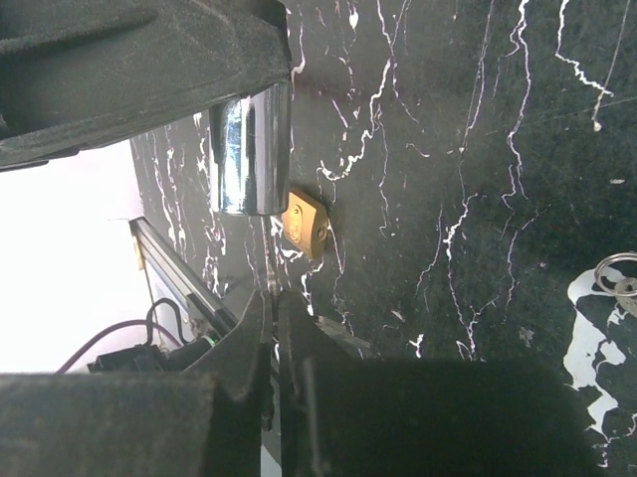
Question: What's the camera's distance to the spot at pixel (476,293)? Reply in plain English.
Answer: The camera is 191 mm from the spot at pixel (476,293).

Question: distance camera the spot at pixel (277,29)
Reply in plain English.
Answer: It's roughly 112 mm from the lens.

Question: How far is the spot at pixel (496,270) to the spot at pixel (0,292)? Reply in plain English.
Answer: I get 697 mm.

Question: For this image, determine the depth of the spot at pixel (496,270). Reply in plain English.
Answer: Its depth is about 180 mm.

Question: Estimate the distance from the camera to the spot at pixel (0,292). Reply in plain English.
Answer: Approximately 605 mm.

Question: The spot at pixel (22,118) is how far from the camera? Reply in plain English.
Answer: It's roughly 101 mm from the lens.

Question: Looking at this photo, what's the depth of the spot at pixel (46,262)? Reply in plain English.
Answer: About 631 mm from the camera.

